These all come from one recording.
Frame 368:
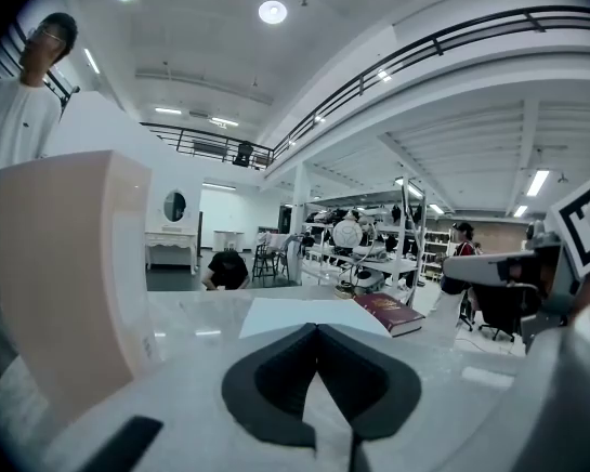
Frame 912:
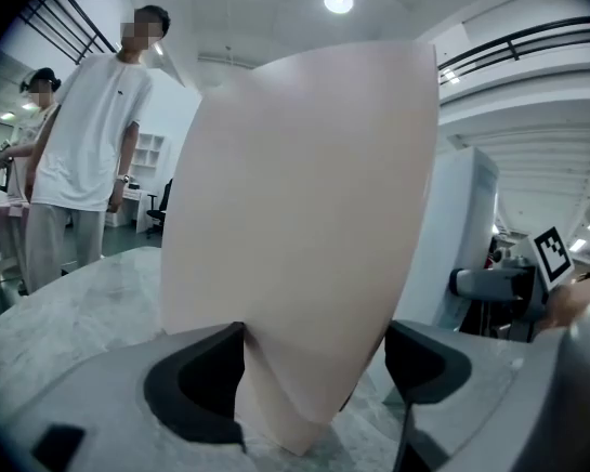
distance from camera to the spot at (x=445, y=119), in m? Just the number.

1.13

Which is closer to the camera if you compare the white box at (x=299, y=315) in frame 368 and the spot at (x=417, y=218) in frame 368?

white box at (x=299, y=315) in frame 368

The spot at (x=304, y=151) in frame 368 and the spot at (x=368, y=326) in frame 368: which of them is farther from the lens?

spot at (x=304, y=151) in frame 368

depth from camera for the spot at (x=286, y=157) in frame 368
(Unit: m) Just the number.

3.61

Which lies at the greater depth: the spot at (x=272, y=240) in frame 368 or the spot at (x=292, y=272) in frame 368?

spot at (x=292, y=272) in frame 368

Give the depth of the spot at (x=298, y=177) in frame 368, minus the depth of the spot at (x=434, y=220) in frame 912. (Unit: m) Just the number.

2.68

